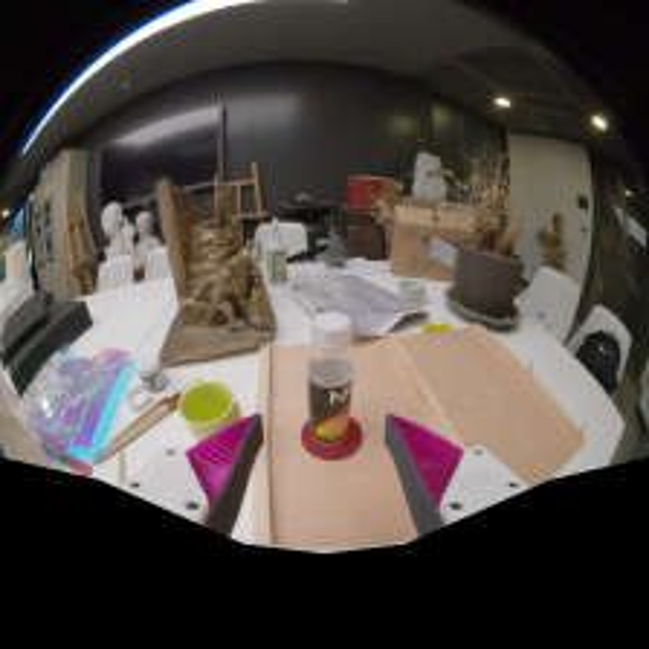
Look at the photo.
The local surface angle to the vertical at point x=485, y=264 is 4°.
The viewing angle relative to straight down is 60°.
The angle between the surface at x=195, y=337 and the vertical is 88°.
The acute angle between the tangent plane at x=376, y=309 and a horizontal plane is 7°.
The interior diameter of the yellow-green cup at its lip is 7.4 cm.
